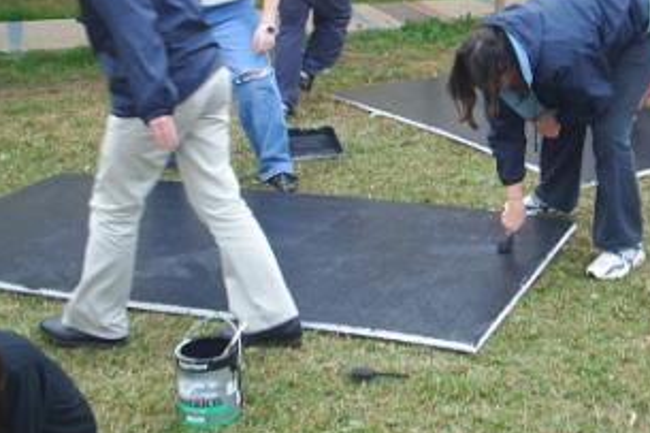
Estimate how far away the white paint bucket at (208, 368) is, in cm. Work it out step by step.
Edge pixels: (208, 322), (210, 427)
True size across the view ≈ 28.7 cm
Size in pixels = sqrt((210 - 208)^2 + (427 - 322)^2) = 105 px
Focal length ≈ 1160 px
Depth = focal length * true size / size in pixels = 1160 * 28.7 / 105 = 317.1 cm
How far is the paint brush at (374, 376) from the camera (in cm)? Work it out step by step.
Edge pixels: (347, 374), (408, 375)
True size across the view ≈ 18.2 cm
Size in pixels = sqrt((408 - 347)^2 + (375 - 374)^2) = 61 px
Depth = focal length * true size / size in pixels = 1160 * 18.2 / 61 = 346.1 cm
